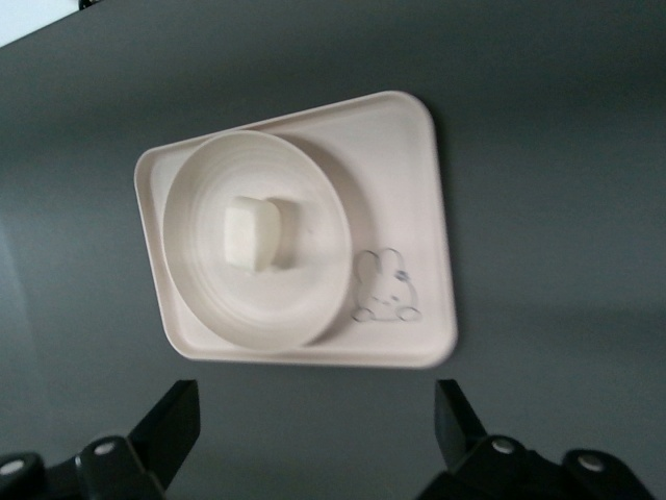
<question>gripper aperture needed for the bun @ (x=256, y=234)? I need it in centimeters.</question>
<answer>Roughly 4.7 cm.</answer>
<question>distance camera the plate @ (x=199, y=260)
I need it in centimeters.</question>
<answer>Maybe 40.0 cm.</answer>
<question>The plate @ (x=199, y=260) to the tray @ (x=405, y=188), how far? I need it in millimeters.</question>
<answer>It comes to 216 mm.</answer>
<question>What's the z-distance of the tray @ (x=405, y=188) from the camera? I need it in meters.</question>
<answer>It's roughly 0.317 m from the lens.</answer>
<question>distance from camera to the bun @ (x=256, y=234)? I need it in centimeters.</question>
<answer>Somewhere near 31.8 cm.</answer>
